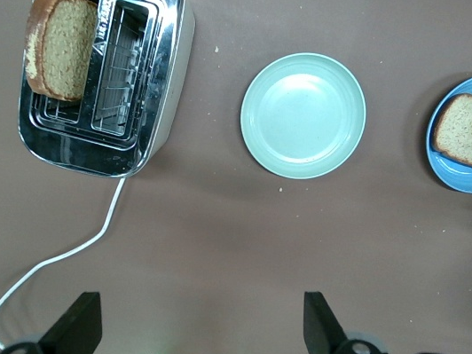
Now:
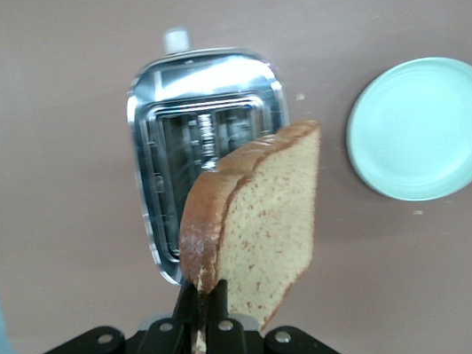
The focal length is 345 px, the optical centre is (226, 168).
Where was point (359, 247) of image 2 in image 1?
[223, 203]
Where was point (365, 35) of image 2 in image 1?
[287, 18]
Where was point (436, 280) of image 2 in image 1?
[275, 254]
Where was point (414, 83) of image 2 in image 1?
[311, 75]
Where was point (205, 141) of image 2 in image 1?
[100, 23]
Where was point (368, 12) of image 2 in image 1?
[295, 0]
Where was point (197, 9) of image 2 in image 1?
out of view
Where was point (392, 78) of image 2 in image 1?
[294, 63]
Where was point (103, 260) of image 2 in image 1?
out of view
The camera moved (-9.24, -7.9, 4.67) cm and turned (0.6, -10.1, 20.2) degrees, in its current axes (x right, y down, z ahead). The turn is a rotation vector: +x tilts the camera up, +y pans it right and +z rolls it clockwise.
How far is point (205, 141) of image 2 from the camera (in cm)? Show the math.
Same point in image 1: (100, 23)
Lens distortion: small
Corrected for the turn = (100, 23) rotated by (-0.6, 10.1, -20.2) degrees = (126, 74)
Parallax in x = 126 - 205 = -79 px
Pixels from centre = 126 - 226 = -100 px
Depth = (focal length · move right - pixels from centre · move ahead) / parallax = (345 · (-9.24) - (-100) · 4.67) / (-79) = (-3187.8 - (-467)) / (-79) = -2720.8 / (-79) = 34.4 cm
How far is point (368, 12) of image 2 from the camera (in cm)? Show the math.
Same point in image 1: (295, 0)
Lens distortion: small
Corrected for the turn = (295, 0) rotated by (-0.6, 10.1, -20.2) degrees = (294, -26)
Parallax in x = 294 - 368 = -74 px
Pixels from centre = 294 - 226 = 68 px
Depth = (focal length · move right - pixels from centre · move ahead) / parallax = (345 · (-9.24) - 68 · 4.67) / (-74) = (-3187.8 - 317.56) / (-74) = -3505.36 / (-74) = 47.4 cm
